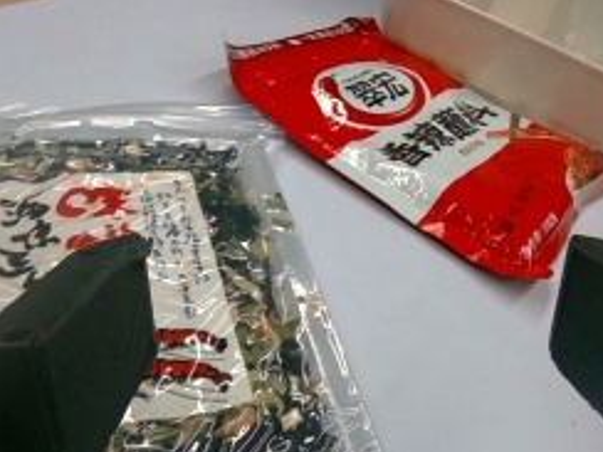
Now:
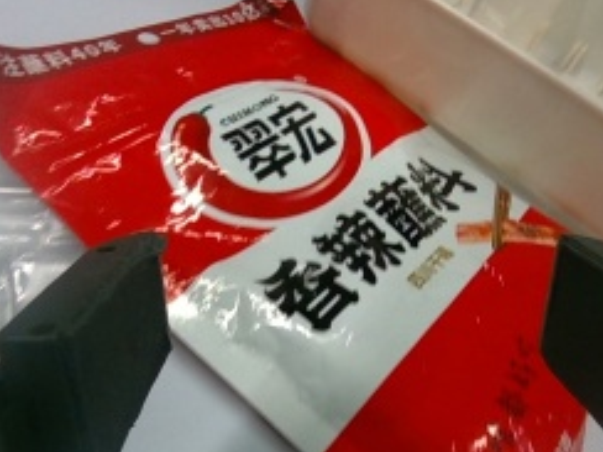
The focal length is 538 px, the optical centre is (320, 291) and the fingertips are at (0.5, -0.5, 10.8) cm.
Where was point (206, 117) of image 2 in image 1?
[334, 79]
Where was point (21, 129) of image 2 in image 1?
[245, 83]
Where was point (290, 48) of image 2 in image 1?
[374, 46]
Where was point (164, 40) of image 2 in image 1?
[303, 43]
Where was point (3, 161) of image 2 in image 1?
[241, 97]
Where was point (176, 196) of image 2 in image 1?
[326, 114]
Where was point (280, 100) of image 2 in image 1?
[374, 71]
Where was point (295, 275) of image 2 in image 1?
[395, 148]
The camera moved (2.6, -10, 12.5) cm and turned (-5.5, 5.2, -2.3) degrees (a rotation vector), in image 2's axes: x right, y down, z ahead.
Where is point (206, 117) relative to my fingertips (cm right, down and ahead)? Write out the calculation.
In image 1: (334, 79)
Lens distortion: small
Corrected for the turn = (334, 79) rotated by (5.5, -5.2, 2.3) degrees = (295, 16)
Parallax in y = 16 − 117 = -101 px
Pixels from centre = 16 − 291 = -275 px
Depth = (focal length × move down − pixels from centre × move ahead) ÷ parallax = (538 × (-10) − (-275) × 12.5) ÷ (-101) = (-5380 − (-3437.5)) ÷ (-101) = -1942.5 ÷ (-101) = 19.2 cm
Right of the camera = (x − centre x) × depth ÷ focal length = (206 − 320) × 19.2 ÷ 538 = -4.1 cm
Down from the camera = (y − centre y) × depth ÷ focal length = (117 − 291) × 19.2 ÷ 538 = -6.2 cm
From the fingertips = (right, down, depth) − fingertips = (-4.1, -6.2, 19.2) − (0.5, -0.5, 10.8) = (-4.6, -5.7, 8.4) cm
Between the fingers? no
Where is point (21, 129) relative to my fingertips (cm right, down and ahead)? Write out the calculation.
In image 1: (245, 83)
Lens distortion: small
Corrected for the turn = (245, 83) rotated by (5.5, -5.2, 2.3) degrees = (200, 13)
Parallax in x = 200 − 21 = 179 px
Pixels from centre = 200 − 320 = -120 px
Depth = (focal length × move right − pixels from centre × move ahead) ÷ parallax = (538 × 2.6 − (-120) × 12.5) ÷ 179 = (1398.8 − (-1500)) ÷ 179 = 2898.8 ÷ 179 = 16.2 cm
Right of the camera = (x − centre x) × depth ÷ focal length = (21 − 320) × 16.2 ÷ 538 = -9.0 cm
Down from the camera = (y − centre y) × depth ÷ focal length = (129 − 291) × 16.2 ÷ 538 = -4.9 cm
From the fingertips = (right, down, depth) − fingertips = (-9.0, -4.9, 16.2) − (0.5, -0.5, 10.8) = (-9.5, -4.4, 5.4) cm
Between the fingers? no
